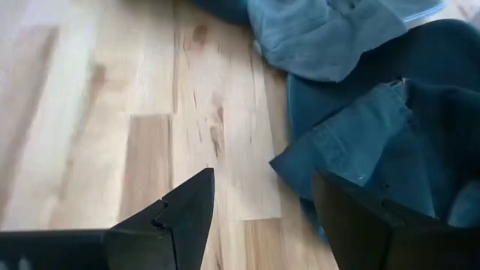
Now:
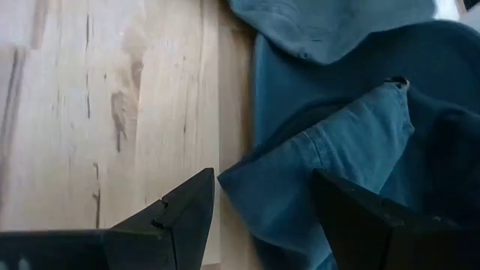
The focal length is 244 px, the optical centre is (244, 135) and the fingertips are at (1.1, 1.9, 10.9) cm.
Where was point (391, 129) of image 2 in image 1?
[382, 115]
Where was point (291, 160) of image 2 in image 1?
[307, 147]
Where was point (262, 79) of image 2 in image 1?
[295, 102]
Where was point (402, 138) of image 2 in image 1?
[398, 119]
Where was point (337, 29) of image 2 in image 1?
[348, 53]
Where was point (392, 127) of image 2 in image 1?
[383, 114]
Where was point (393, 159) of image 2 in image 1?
[384, 136]
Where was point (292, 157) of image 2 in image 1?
[308, 145]
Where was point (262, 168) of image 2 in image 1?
[291, 155]
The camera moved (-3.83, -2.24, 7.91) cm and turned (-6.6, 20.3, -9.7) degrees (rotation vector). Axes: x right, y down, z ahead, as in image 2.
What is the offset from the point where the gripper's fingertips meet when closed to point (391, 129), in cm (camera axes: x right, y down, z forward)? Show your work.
In image 1: (382, 115)
Lens distortion: small
Corrected for the turn = (382, 115) rotated by (6.6, -20.3, 9.7) degrees = (288, 105)
Parallax in x = 288 − 391 = -103 px
Pixels from centre = 288 − 244 = 44 px
Depth = (focal length × move right − pixels from centre × move ahead) / parallax = (244 × (-3.83) − 44 × 7.91) / (-103) = (-934.52 − 348.04) / (-103) = -1282.56 / (-103) = 12.5 cm
Right of the camera = (x − centre x) × depth / focal length = (391 − 244) × 12.5 / 244 = 7.5 cm
Down from the camera = (y − centre y) × depth / focal length = (129 − 135) × 12.5 / 244 = -0.3 cm
Offset = (right, down, depth) − fingertips = (7.5, -0.3, 12.5) − (1.1, 1.9, 10.9) = (6.4, -2.2, 1.6) cm
Would the fingertips close on that exact spot? no
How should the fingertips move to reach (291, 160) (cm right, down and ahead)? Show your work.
In image 1: (307, 147)
Lens distortion: small
Corrected for the turn = (307, 147) rotated by (6.6, -20.3, 9.7) degrees = (219, 122)
Parallax in x = 219 − 291 = -72 px
Pixels from centre = 219 − 244 = -25 px
Depth = (focal length × move right − pixels from centre × move ahead) / parallax = (244 × (-3.83) − (-25) × 7.91) / (-72) = (-934.52 − (-197.75)) / (-72) = -736.77 / (-72) = 10.2 cm
Right of the camera = (x − centre x) × depth / focal length = (291 − 244) × 10.2 / 244 = 2.0 cm
Down from the camera = (y − centre y) × depth / focal length = (160 − 135) × 10.2 / 244 = 1.0 cm
Offset = (right, down, depth) − fingertips = (2.0, 1.0, 10.2) − (1.1, 1.9, 10.9) = (0.9, -0.9, -0.7) cm
Would the fingertips close on that exact spot? yes
